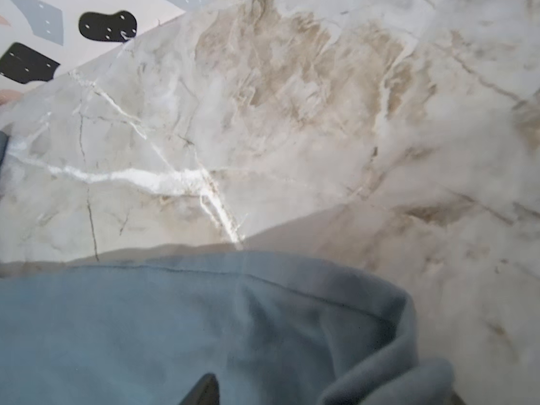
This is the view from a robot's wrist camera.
**Question:** Of the point at (338, 13) and the point at (533, 148), which is a longer way from the camera?
**Answer:** point at (338, 13)

**Question:** With the point at (208, 386) as zero, what's the depth of the point at (221, 356), in centimetres? Leave out the unit.
**Answer:** 4.0

**Question:** is the point at (72, 107) behind the point at (198, 346) depth-wise
Yes or no?
**Answer:** Yes.

**Question:** Find the distance between the point at (532, 301) and the camera. In centimetres, please. Leave out the unit.
**Answer:** 8.1

